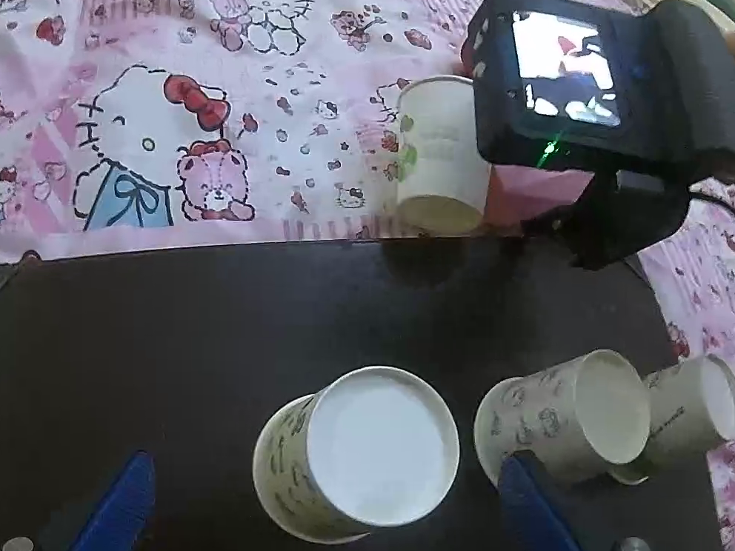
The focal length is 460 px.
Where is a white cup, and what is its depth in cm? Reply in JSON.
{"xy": [361, 455], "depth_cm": 13.9}
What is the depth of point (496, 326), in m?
0.260
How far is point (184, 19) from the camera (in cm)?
30.3
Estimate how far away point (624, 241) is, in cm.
19.4
